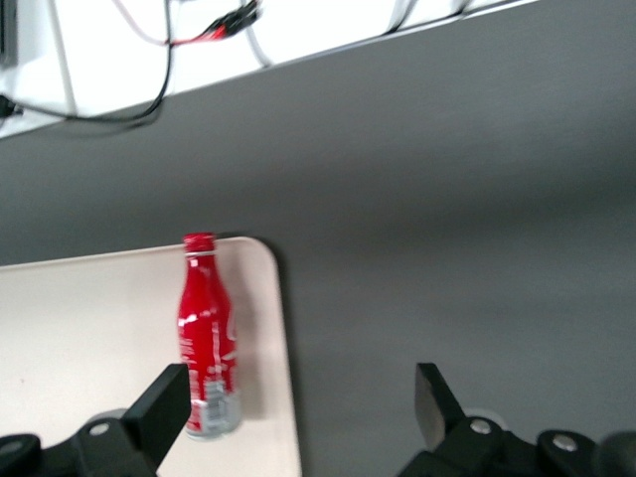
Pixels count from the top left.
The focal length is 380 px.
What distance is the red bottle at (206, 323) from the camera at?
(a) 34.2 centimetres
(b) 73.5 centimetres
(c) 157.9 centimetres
(a) 34.2 centimetres
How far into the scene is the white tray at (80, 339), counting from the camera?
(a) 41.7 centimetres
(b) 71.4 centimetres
(a) 41.7 centimetres
